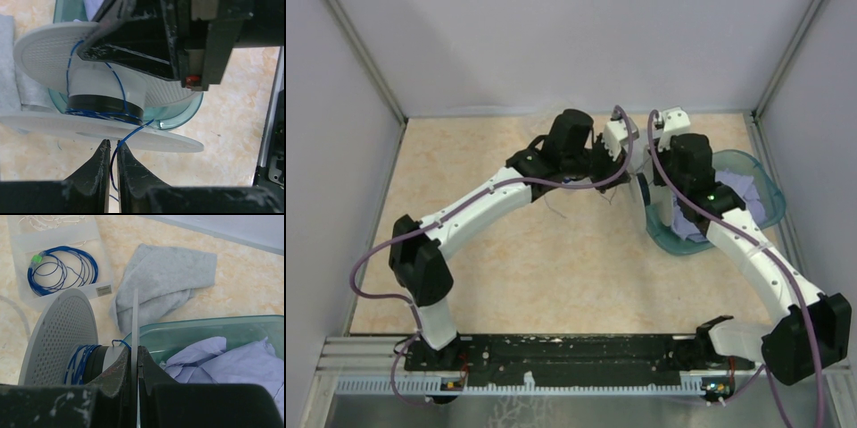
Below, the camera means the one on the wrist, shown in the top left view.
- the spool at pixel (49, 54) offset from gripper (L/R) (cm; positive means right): -5.5
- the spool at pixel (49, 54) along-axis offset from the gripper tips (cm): 7.7
